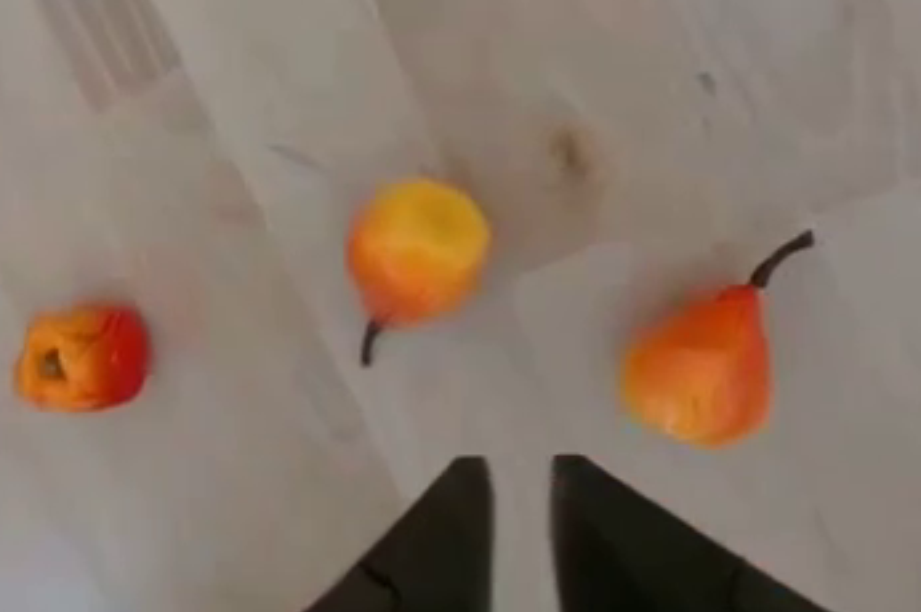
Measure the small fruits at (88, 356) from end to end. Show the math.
Physical size ≈ 3.0 cm
Opposite edges: (19, 356), (150, 356)
Apparent size = 150 − 19 = 131 px
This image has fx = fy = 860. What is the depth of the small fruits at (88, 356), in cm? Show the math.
Distance from the camera = focal length × physical size ÷ apparent size = 860 × 3.0 ÷ 131 = 19.7 cm
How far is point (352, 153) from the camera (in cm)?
20.0
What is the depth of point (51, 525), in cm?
25.8
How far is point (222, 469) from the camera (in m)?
0.238
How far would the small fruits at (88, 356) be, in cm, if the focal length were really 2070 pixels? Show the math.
Distance from the camera = focal length × physical size ÷ apparent size = 2070 × 3.0 ÷ 131 = 47.4 cm
